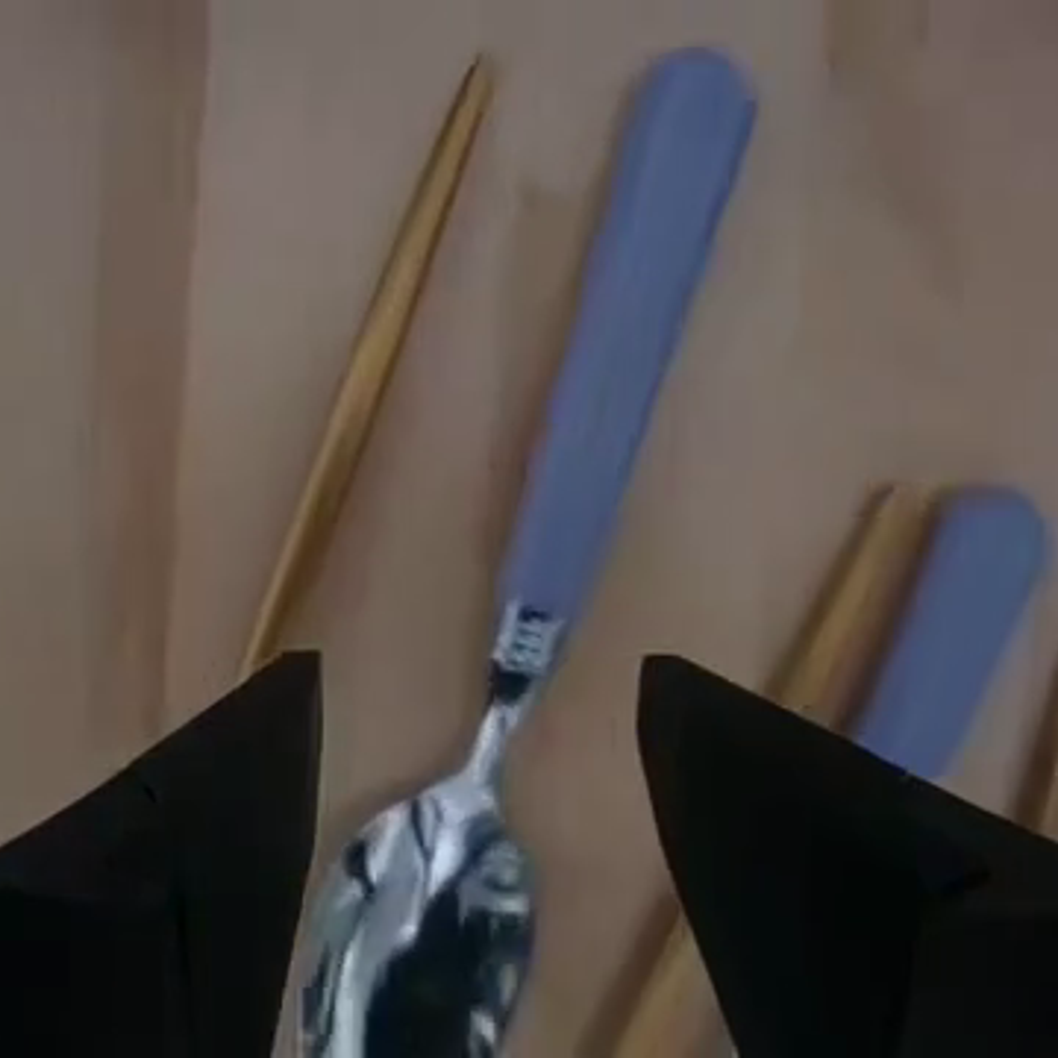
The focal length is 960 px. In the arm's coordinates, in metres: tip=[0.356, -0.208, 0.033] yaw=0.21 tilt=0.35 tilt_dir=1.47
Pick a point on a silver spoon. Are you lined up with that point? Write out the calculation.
Silver spoon: pixel (430, 900)
Going straight down, the gripper lands at: (448, 661)
Gap right in the image ≈ -0.003 m
Gap up in the image ≈ -0.035 m
Image right, in the arm's axes = (cos(yaw), sin(yaw)) = (cos(0.21), sin(0.21)) = (0.978, 0.208)
Image up, in the arm's axes = (-sin(yaw), cos(yaw)) = (-0.208, 0.978)
Move = gap right * image right + gap up * image up = -0.003 * (0.978, 0.208) + (-0.035) * (-0.208, 0.978) = (0.004, -0.035) m
Target = tip + move = (0.356, -0.208) + (0.004, -0.035) = (0.360, -0.243) m
Distance to move = sqrt(0.004^2 + (-0.035)^2) = 0.035 m
Lined up (within 0.02 m)? 0.035 >= 0.02, so no
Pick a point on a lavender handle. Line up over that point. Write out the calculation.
Lavender handle: pixel (627, 324)
Going straight down, the gripper lands at: (448, 661)
Gap right in the image ≈ 0.025 m
Gap up in the image ≈ 0.049 m
Image right, in the arm's axes = (cos(yaw), sin(yaw)) = (cos(0.21), sin(0.21)) = (0.978, 0.208)
Image up, in the arm's axes = (-sin(yaw), cos(yaw)) = (-0.208, 0.978)
Move = gap right * image right + gap up * image up = 0.025 * (0.978, 0.208) + 0.049 * (-0.208, 0.978) = (0.014, 0.053) m
Target = tip + move = (0.356, -0.208) + (0.014, 0.053) = (0.370, -0.155) m
Distance to move = sqrt(0.014^2 + 0.053^2) = 0.055 m
Already lined up (within 0.02 m)? 0.055 >= 0.02, so no
